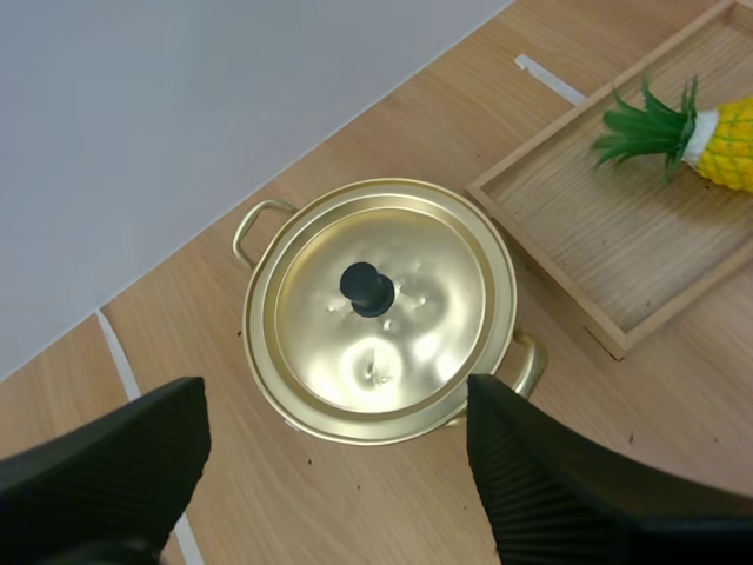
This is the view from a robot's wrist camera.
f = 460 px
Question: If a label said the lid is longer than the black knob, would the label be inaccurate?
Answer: No.

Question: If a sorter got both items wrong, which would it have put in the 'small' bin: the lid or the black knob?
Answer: The lid.

